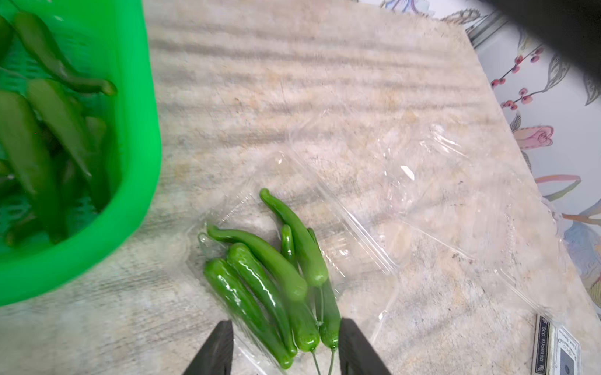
[request] Find the distance between the spot at [498, 192] and the camera.
[reply] 0.446 m
[request] Compute the norm of the vector from the boxed card deck located at [558, 361] to the spot at [557, 160].
[reply] 0.381 m
[request] Estimate, in the real 3D scene, the distance from the spot at [520, 364] to the spot at [206, 135].
[reply] 0.490 m
[request] whether the boxed card deck located at [558, 361] is farther from the viewer than the spot at [82, 173]
[reply] Yep
[request] From the camera, how far is the spot at [520, 364]?
[reply] 0.345 m
[request] Find the real distance, not the image one, between the spot at [82, 173] and the spot at [259, 78].
[reply] 0.203 m
[request] Estimate the true distance between the spot at [498, 192] and the spot at [49, 124].
[reply] 0.587 m
